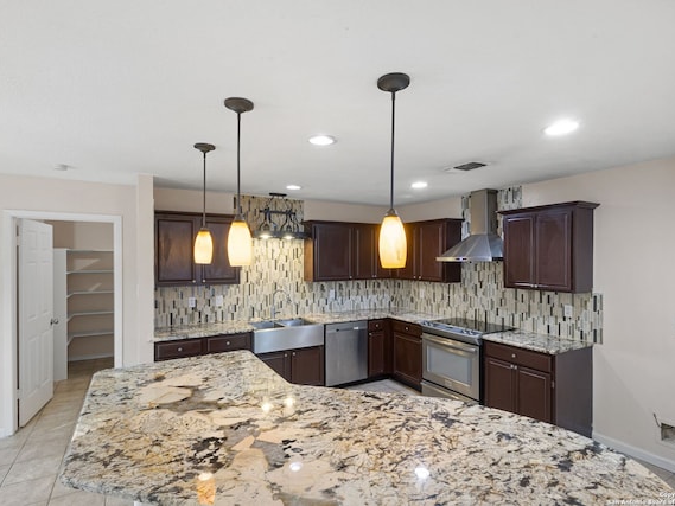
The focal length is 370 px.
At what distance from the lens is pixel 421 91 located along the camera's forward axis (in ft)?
5.65

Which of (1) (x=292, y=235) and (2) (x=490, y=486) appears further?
(1) (x=292, y=235)

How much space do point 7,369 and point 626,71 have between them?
496cm

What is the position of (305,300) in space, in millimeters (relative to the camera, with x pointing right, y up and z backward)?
(-434, -639, -4988)

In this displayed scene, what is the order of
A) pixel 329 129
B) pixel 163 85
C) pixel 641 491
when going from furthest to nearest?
pixel 329 129
pixel 163 85
pixel 641 491

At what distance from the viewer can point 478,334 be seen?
12.3 feet

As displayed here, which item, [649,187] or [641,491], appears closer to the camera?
[641,491]

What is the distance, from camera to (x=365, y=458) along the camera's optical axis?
1.34 metres

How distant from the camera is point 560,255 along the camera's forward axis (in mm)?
3342

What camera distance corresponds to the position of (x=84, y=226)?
558 centimetres

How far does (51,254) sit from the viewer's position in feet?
14.2

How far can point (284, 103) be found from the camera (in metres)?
1.86

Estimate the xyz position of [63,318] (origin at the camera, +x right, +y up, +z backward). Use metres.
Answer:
(-3.74, -0.89, -4.99)

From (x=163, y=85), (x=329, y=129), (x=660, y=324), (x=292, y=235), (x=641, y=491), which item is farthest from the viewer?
(x=292, y=235)

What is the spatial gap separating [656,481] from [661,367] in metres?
2.32

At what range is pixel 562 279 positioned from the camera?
3323 mm

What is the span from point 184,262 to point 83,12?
3.01 meters

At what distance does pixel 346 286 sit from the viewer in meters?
5.34

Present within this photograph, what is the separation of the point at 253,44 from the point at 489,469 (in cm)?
170

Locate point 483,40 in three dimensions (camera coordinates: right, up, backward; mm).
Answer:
(517, 754, -1331)

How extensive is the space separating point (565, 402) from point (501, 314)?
117 centimetres

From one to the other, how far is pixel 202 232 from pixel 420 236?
3.26 m

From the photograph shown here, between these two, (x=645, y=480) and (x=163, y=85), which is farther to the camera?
(x=163, y=85)
